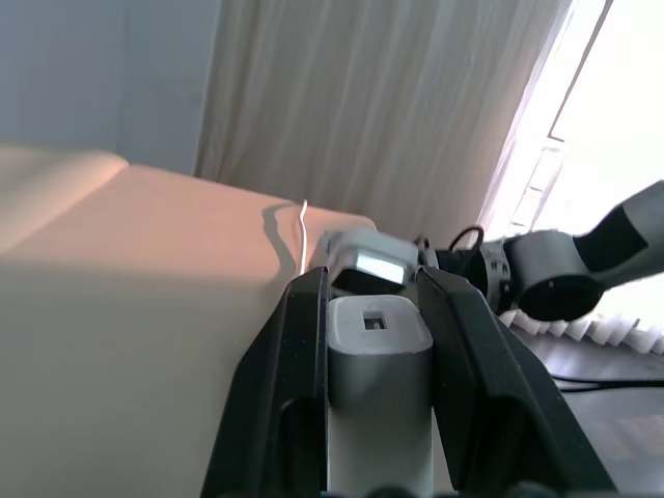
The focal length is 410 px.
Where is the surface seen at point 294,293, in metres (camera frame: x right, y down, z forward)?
(-0.008, 0.009, 0.085)

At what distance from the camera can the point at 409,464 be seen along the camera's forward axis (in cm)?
8.4

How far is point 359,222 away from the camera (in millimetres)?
694

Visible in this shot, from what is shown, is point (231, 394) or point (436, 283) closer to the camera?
point (231, 394)

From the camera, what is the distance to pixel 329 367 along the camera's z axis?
79 millimetres

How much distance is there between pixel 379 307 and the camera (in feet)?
0.303

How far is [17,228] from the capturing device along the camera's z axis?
40.9cm

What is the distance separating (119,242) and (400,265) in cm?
33.3

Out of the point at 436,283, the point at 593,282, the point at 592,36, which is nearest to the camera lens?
the point at 436,283

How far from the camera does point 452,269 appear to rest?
0.353m

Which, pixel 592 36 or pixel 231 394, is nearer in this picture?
pixel 231 394

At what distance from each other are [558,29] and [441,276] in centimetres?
172.1

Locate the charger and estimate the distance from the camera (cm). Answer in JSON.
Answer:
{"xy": [379, 358], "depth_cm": 7.7}

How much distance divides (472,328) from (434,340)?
0.013 m

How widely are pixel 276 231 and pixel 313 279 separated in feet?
1.583

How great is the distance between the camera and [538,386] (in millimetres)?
62

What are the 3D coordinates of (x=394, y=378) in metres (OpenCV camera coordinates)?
(0.012, 0.024, 0.078)

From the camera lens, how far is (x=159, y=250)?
1.443ft
